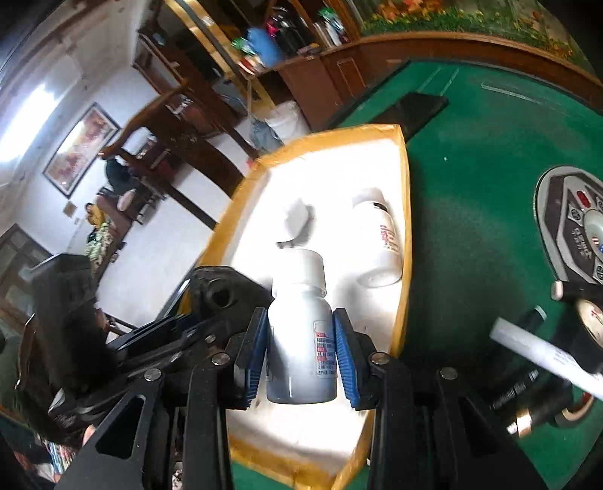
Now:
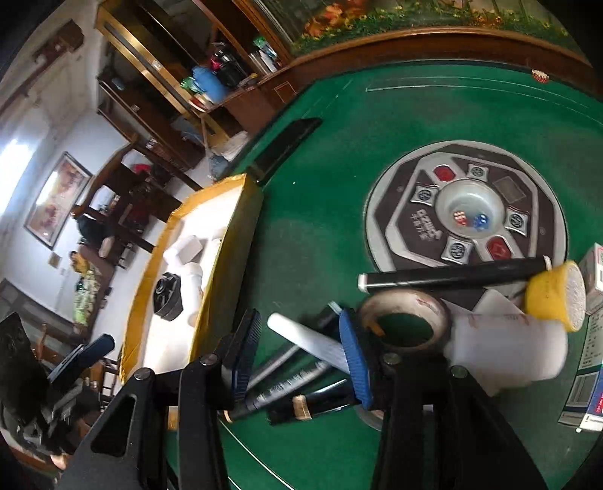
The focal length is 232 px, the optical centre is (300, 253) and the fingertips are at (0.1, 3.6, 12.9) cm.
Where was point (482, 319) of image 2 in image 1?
out of view
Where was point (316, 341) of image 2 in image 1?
[547, 350]
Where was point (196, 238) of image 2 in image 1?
[301, 201]
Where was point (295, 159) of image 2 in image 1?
[434, 134]
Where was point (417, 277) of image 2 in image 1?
[592, 292]
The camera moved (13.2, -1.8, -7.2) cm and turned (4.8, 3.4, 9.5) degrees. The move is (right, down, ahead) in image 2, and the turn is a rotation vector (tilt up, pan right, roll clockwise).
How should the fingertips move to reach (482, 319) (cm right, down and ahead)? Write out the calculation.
Same point in image 1: out of view, so can't triangulate
Depth ~ 11.1 cm
Right of the camera ~ 11.8 cm
Down from the camera ~ 4.2 cm
Offset = (right, down, depth) - fingertips = (11.8, 4.2, 11.1) - (0.1, 3.6, 12.9) = (11.7, 0.6, -1.8) cm
Between the fingers? no
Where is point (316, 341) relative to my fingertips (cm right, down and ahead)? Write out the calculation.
Same point in image 1: (547, 350)
Lens distortion: too large to triangulate
Depth ~ 13.9 cm
Right of the camera ~ 1.0 cm
Down from the camera ~ 5.5 cm
Offset = (right, down, depth) - fingertips = (1.0, 5.5, 13.9) - (0.1, 3.6, 12.9) = (0.9, 1.9, 1.0) cm
Between the fingers? no
